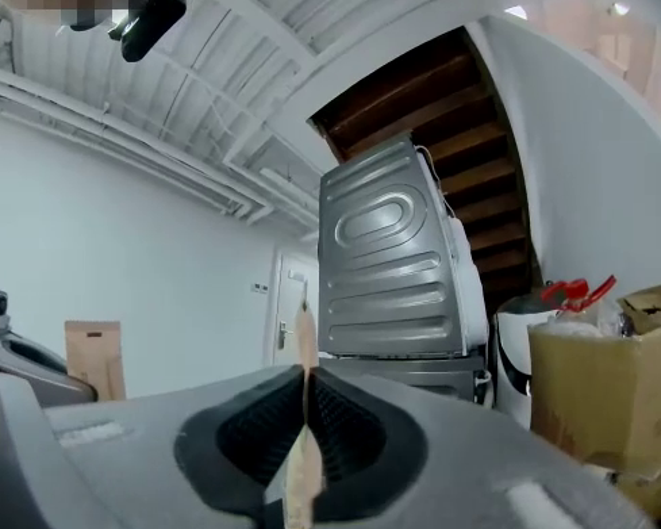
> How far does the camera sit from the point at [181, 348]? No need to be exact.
The camera is 1.5 metres from the point at [181, 348].
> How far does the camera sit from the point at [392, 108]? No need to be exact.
The camera is 1.3 metres from the point at [392, 108].
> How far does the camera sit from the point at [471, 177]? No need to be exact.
The camera is 1.4 metres from the point at [471, 177].
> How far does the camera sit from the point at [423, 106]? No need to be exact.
The camera is 1.2 metres from the point at [423, 106].
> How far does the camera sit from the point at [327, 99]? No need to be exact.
The camera is 1.2 metres from the point at [327, 99].
